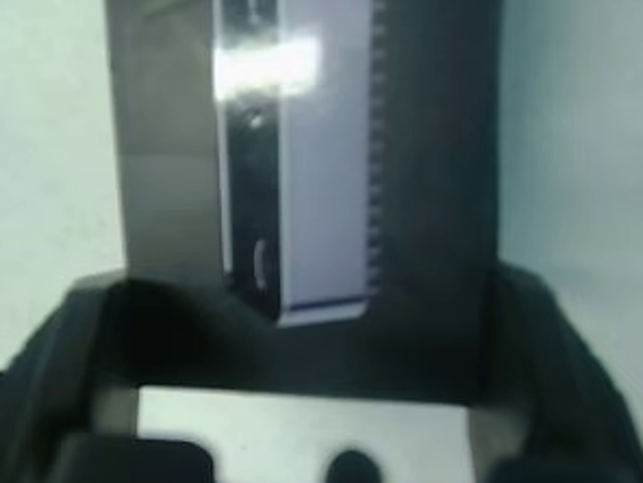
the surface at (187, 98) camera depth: 10.4 cm
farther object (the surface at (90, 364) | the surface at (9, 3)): the surface at (9, 3)
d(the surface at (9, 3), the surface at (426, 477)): 13.8 cm
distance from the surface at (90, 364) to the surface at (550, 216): 9.5 cm
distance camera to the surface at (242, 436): 14.9 cm
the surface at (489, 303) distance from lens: 10.0 cm
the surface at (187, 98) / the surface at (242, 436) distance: 8.2 cm
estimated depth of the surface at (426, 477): 14.7 cm
